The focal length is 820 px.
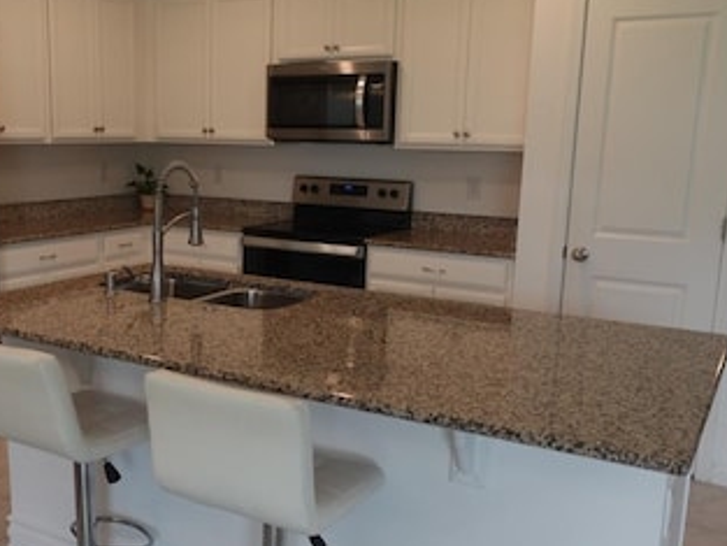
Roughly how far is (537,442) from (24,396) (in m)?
1.15

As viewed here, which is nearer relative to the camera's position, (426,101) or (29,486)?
(29,486)

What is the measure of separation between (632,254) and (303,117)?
181cm

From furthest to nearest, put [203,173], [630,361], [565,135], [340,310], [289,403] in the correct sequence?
[203,173]
[565,135]
[340,310]
[630,361]
[289,403]

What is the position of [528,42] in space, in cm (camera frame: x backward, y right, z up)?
(-402, 75, 107)

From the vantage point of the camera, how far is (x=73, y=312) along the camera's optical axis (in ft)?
7.42

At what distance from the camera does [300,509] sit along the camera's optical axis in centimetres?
161

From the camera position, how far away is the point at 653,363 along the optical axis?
2044 mm

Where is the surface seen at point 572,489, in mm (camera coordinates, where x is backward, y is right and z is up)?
(-1855, 443, -469)

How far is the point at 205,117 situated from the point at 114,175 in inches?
31.9

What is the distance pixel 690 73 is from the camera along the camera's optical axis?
137 inches

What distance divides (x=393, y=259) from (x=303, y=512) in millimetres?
2581

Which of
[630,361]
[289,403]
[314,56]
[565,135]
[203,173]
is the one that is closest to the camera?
[289,403]

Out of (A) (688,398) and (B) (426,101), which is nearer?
(A) (688,398)

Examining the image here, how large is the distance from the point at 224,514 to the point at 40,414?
26.7 inches

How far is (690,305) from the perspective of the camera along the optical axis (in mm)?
3599

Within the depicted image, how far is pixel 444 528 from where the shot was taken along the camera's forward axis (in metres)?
2.01

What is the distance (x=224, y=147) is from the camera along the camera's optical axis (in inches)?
204

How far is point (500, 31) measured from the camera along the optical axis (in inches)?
160

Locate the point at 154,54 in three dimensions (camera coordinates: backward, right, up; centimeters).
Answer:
(-488, -127, 132)

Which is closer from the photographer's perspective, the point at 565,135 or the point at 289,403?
the point at 289,403

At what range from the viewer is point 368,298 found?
2.65 metres

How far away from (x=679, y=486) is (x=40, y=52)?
11.9ft
